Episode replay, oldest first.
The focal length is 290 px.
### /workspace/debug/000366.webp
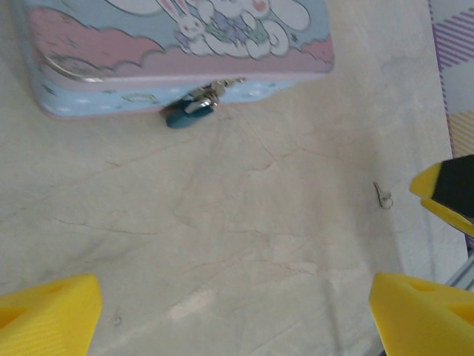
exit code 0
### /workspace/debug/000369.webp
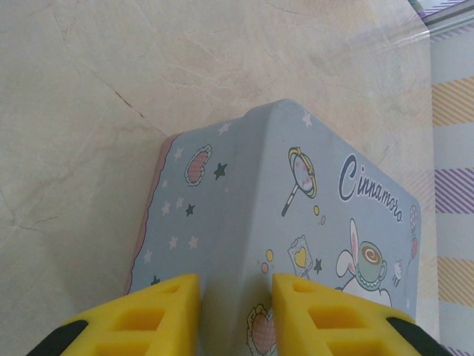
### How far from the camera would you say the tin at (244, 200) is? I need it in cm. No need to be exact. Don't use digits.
Nine centimetres.

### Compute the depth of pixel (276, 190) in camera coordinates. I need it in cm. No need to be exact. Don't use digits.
Ten centimetres.

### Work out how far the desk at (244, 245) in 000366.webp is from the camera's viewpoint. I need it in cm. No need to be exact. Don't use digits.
Twenty-three centimetres.

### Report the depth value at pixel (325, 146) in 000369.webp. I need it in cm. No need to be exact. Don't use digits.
Twelve centimetres.

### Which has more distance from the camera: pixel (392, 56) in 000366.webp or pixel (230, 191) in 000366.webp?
Pixel (392, 56) in 000366.webp.

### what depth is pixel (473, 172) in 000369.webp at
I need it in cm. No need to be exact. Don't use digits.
Fifty-five centimetres.

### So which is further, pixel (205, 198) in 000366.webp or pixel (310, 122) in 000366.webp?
Pixel (310, 122) in 000366.webp.

